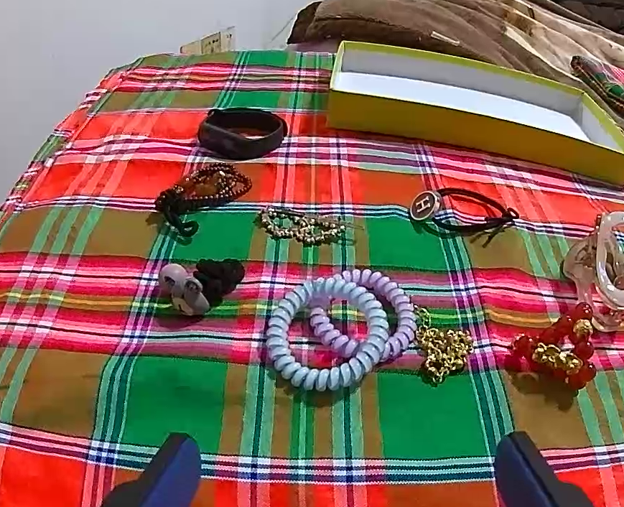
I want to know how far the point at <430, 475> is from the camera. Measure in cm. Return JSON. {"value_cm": 15.1}
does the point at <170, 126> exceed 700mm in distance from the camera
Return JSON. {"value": false}
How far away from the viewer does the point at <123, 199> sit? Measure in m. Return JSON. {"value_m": 0.271}
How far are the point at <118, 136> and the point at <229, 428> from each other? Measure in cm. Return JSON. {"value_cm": 26.6}
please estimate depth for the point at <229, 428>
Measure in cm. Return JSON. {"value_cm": 16.4}
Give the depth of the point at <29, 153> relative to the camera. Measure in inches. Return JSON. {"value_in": 31.8}
